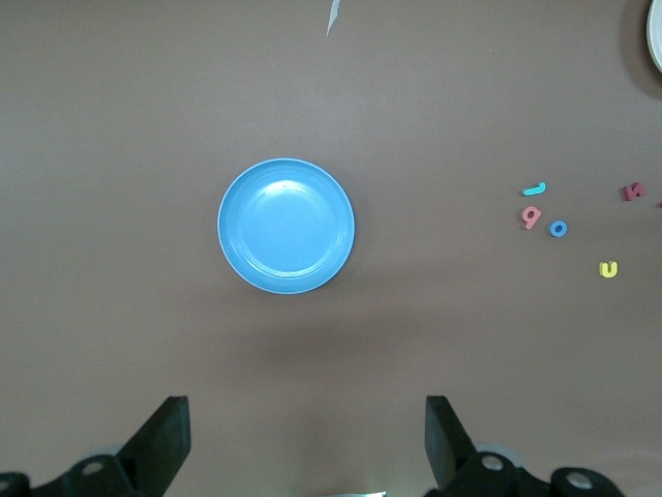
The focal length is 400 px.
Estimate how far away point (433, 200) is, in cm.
60.2
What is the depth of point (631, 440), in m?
0.676
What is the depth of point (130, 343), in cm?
62.8
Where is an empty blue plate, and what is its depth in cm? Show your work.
Position in the image: (286, 225)
Edge pixels: (217, 226), (355, 226)
Apparent size = 355 − 217 = 138 px
Real size ≈ 19.8 cm
Distance = focal length × real size / apparent size = 400 × 19.8 / 138 = 57.4 cm
